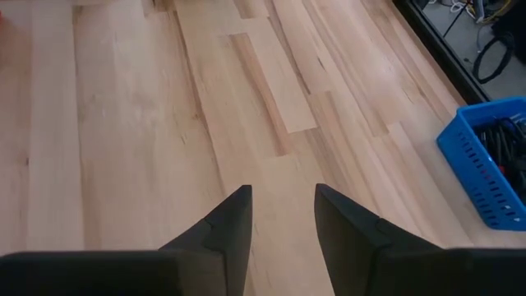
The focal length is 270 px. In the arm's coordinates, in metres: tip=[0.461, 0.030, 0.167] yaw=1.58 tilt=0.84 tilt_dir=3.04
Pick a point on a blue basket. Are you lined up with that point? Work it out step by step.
Blue basket: pixel (499, 205)
Spot straight below the gripper: (249, 248)
Offset right in the picture ≈ 0.272 m
Offset up in the picture ≈ 0.045 m
Picture right, in the arm's axes = (cos(yaw), sin(yaw)) = (cos(1.58), sin(1.58)) = (-0.009, 1.000)
Picture up, in the arm's axes = (-sin(yaw), cos(yaw)) = (-1.000, -0.009)
Move = offset right · picture right + offset up · picture up = 0.272 · (-0.009, 1.000) + 0.045 · (-1.000, -0.009) = (-0.047, 0.272) m
New position = tip + move = (0.461, 0.030) + (-0.047, 0.272) = (0.414, 0.302) m
Length of the move = √((-0.047)² + 0.272²) = 0.276 m
Lined up (within 0.02 m)? 0.276 ≥ 0.02, so no
